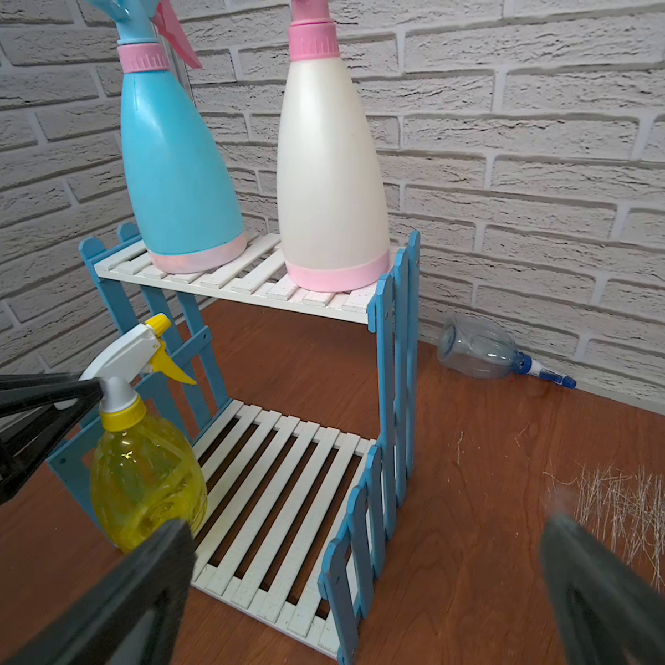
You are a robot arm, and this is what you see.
If this image were projected onto a see-through screen, is the yellow container at column 147, row 481 on the left or right for viewers on the projector's side?
Answer:
Left.
Would rotating the camera to the right push the light-blue container at column 184, row 199 further from the centre of view?
Answer:
Yes.
